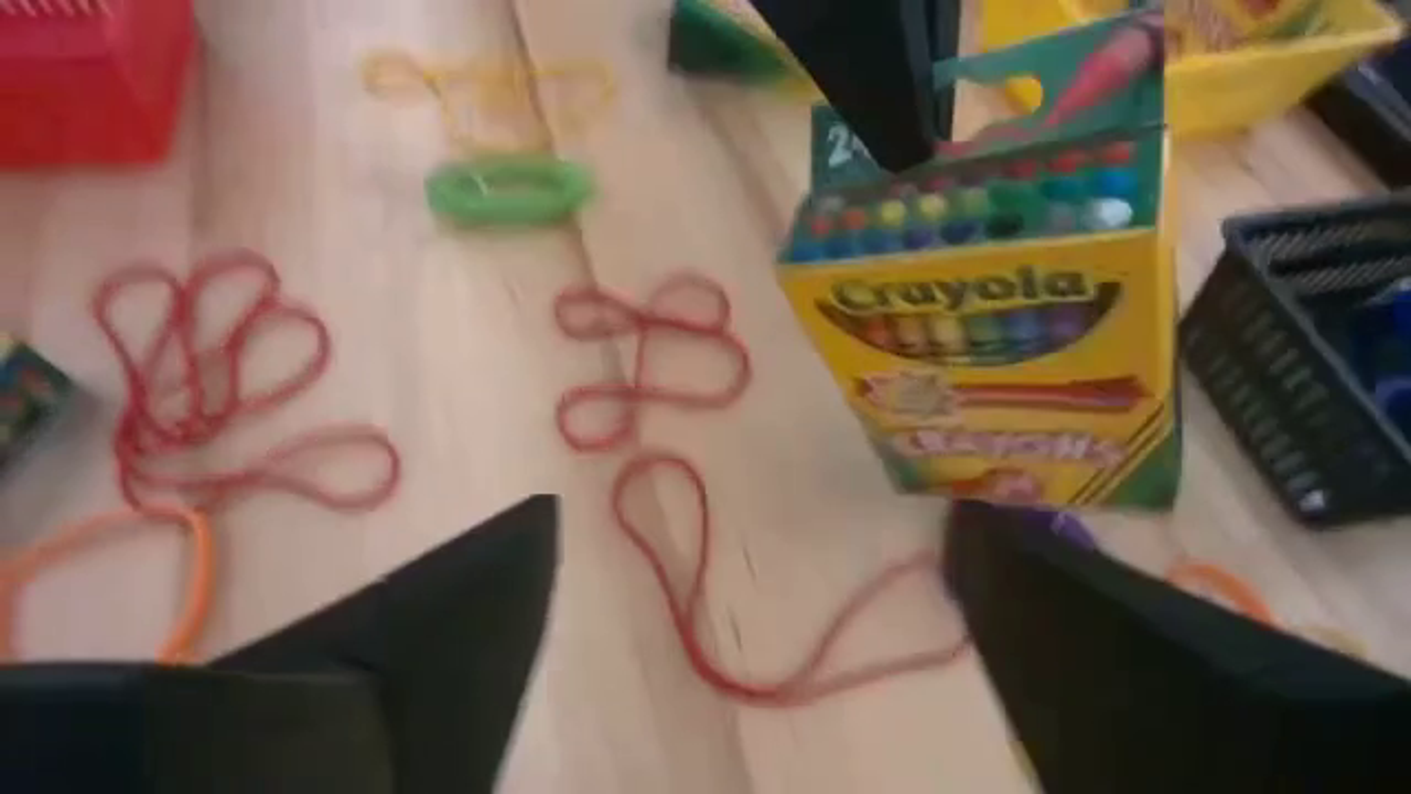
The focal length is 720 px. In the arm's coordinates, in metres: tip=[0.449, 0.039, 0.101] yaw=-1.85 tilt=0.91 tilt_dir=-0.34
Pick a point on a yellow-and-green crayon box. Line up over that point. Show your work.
Yellow-and-green crayon box: at (995, 331)
Going straight down, the gripper lands at: (707, 669)
Offset right in the picture ≈ 0.051 m
Offset up in the picture ≈ 0.049 m
Picture right, in the arm's axes = (cos(yaw), sin(yaw)) = (cos(-1.85), sin(-1.85)) = (-0.276, -0.961)
Picture up, in the arm's axes = (-sin(yaw), cos(yaw)) = (0.961, -0.276)
Move = offset right · picture right + offset up · picture up = 0.051 · (-0.276, -0.961) + 0.049 · (0.961, -0.276) = (0.033, -0.063) m
Target = tip + move = (0.449, 0.039) + (0.033, -0.063) = (0.482, -0.024) m
Length of the move = √(0.033² + (-0.063)²) = 0.071 m
Lined up already (within 0.02 m)? 0.071 ≥ 0.02, so no
